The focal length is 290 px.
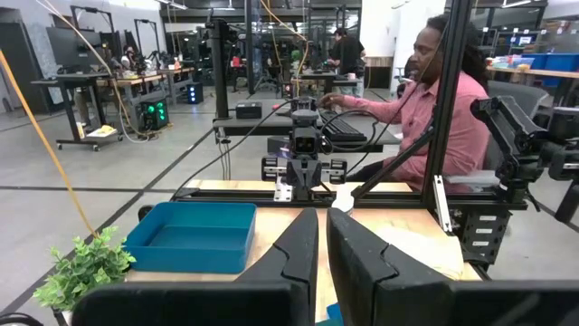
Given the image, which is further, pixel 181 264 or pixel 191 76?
pixel 191 76

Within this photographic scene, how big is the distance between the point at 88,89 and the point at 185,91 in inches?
87.40

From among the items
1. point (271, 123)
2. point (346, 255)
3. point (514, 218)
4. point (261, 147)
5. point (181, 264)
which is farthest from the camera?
point (261, 147)

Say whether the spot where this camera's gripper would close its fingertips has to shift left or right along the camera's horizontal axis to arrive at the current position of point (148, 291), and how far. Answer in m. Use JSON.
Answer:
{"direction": "left", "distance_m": 0.027}

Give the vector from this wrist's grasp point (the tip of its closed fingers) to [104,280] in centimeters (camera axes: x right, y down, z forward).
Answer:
(-28.1, 14.6, 31.1)

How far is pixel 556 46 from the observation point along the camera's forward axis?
411.0cm

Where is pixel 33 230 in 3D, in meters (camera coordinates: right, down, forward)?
(-2.053, 0.510, 2.299)

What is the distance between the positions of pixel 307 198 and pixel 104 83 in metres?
4.407

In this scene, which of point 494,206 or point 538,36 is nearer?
point 494,206

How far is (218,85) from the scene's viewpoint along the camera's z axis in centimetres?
123.8

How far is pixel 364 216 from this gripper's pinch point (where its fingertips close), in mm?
725

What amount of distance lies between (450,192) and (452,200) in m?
0.046

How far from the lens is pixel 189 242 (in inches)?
27.53

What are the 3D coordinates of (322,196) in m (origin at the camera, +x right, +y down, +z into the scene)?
(0.091, 0.088, 0.869)

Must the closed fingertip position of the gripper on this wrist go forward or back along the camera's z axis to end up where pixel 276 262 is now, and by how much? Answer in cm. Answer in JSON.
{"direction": "back", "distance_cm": 4.5}

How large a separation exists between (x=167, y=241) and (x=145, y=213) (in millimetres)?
135

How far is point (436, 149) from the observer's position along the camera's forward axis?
0.778 m

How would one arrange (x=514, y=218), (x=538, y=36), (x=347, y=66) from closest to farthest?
(x=514, y=218) < (x=347, y=66) < (x=538, y=36)

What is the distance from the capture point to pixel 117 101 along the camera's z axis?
4.375m

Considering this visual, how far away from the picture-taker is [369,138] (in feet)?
3.970

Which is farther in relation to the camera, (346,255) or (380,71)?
(380,71)

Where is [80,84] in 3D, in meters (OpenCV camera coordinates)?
(-2.689, -1.040, 3.698)

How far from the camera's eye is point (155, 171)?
334.3 centimetres

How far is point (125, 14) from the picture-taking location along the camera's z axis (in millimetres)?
4903

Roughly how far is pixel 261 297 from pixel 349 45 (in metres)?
3.853

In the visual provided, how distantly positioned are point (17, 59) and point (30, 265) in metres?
3.702

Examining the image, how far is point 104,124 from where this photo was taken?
169.99 inches
